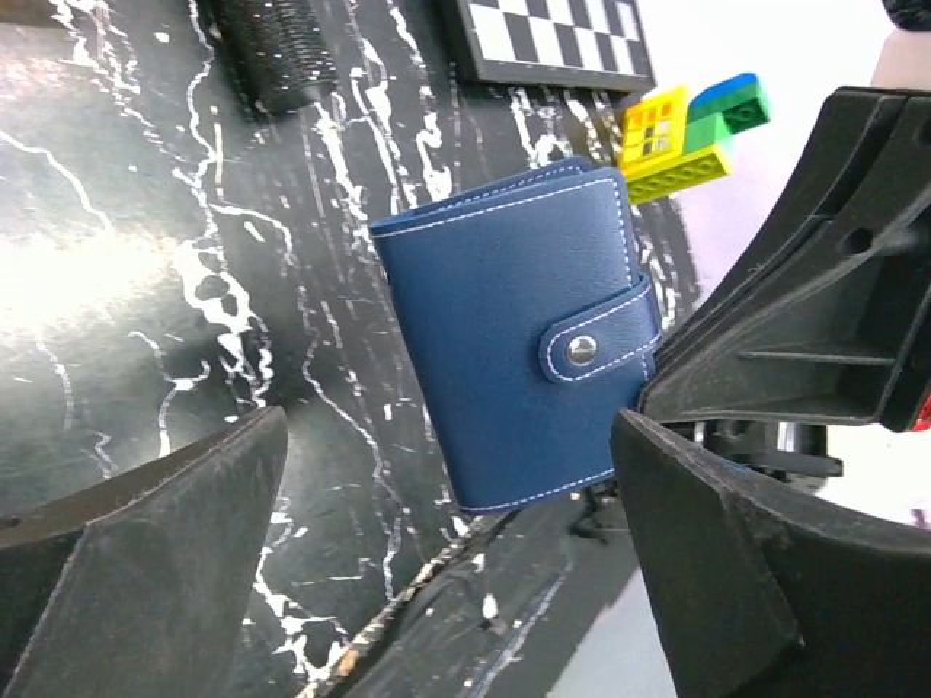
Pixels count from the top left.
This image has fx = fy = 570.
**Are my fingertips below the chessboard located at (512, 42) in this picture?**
yes

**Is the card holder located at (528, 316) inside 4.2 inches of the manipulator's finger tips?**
yes

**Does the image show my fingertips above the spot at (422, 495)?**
yes

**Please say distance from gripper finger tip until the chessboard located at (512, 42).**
35.5 centimetres

